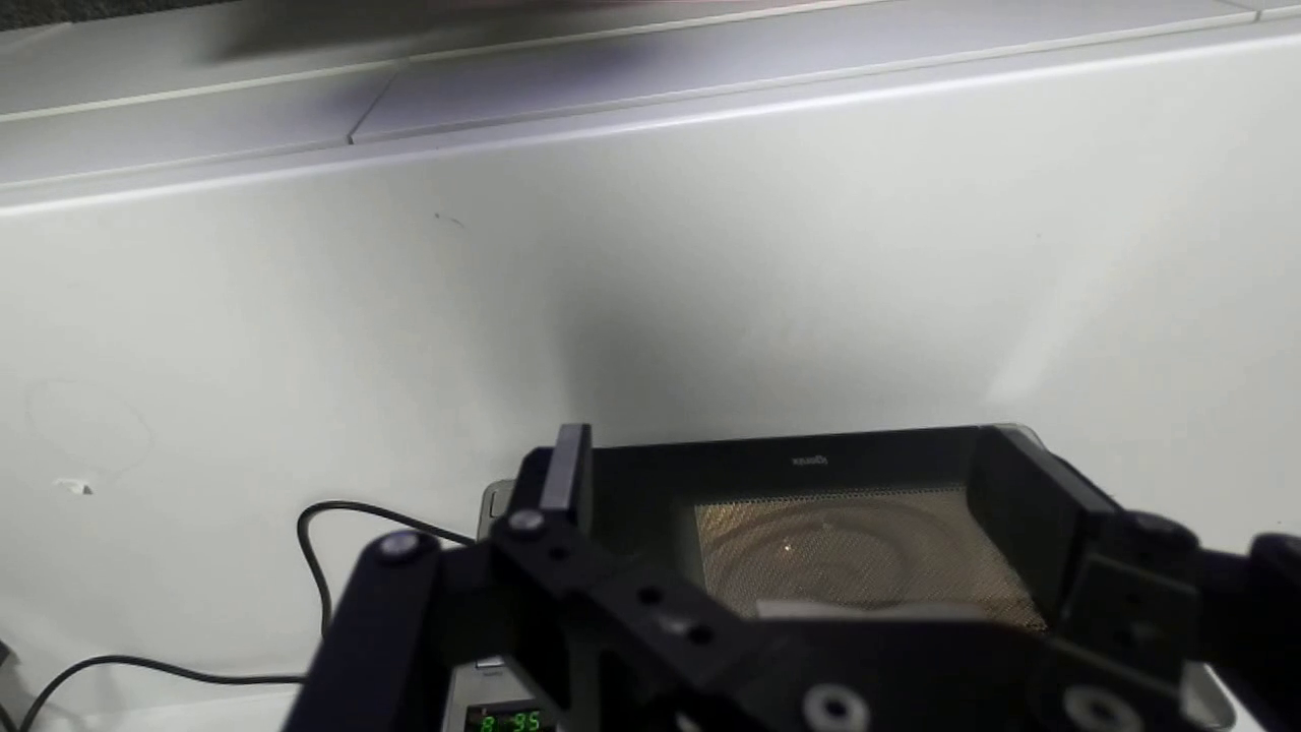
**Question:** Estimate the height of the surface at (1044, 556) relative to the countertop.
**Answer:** The surface at (1044, 556) is 0.335 m above the countertop.

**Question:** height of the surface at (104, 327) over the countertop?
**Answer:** Measured up from the countertop, the surface at (104, 327) is at 0.000 m.

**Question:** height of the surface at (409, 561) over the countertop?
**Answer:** Relative to the countertop, the height of the surface at (409, 561) is 0.343 m.

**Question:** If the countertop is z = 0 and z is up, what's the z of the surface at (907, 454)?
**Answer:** Measured up from the countertop, the surface at (907, 454) is at 0.040 m.

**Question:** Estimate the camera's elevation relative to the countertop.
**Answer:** The lens's height over the countertop is 0.411 m.

